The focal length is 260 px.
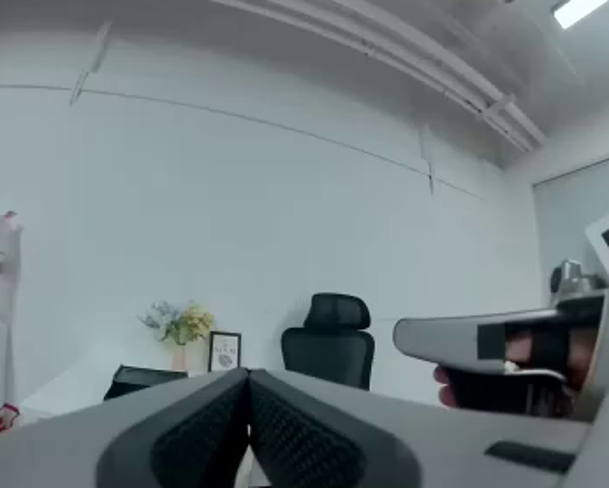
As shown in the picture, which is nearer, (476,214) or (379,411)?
(379,411)

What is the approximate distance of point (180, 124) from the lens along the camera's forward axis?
1.268 meters

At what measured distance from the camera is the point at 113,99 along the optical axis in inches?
43.87

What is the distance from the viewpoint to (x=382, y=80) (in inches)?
82.53

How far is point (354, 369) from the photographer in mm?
1323

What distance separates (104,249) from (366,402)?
1322 millimetres

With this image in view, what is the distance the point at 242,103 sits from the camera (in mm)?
1459

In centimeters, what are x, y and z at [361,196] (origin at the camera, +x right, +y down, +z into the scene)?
(37.0, -30.1, 171.5)

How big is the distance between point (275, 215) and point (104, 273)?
919mm

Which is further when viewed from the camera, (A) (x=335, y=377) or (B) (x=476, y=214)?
(B) (x=476, y=214)

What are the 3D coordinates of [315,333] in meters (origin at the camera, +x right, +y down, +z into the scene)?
(0.066, 0.446, 1.305)

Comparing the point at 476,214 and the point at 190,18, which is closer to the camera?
the point at 190,18

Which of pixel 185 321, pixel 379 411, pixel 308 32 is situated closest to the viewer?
pixel 379 411

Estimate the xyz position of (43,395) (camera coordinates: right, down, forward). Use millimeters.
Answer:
(-714, 453, 464)

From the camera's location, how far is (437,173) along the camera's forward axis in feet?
6.933

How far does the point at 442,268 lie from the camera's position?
6.421 feet

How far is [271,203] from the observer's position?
4.689ft

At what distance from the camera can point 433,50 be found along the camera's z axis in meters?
1.573

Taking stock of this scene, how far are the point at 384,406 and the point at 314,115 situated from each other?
6.013ft

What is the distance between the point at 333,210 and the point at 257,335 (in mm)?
834

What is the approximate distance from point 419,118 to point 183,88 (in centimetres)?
192.7

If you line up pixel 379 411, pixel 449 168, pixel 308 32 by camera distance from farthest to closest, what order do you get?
pixel 449 168 → pixel 308 32 → pixel 379 411

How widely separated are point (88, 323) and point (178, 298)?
0.445 metres
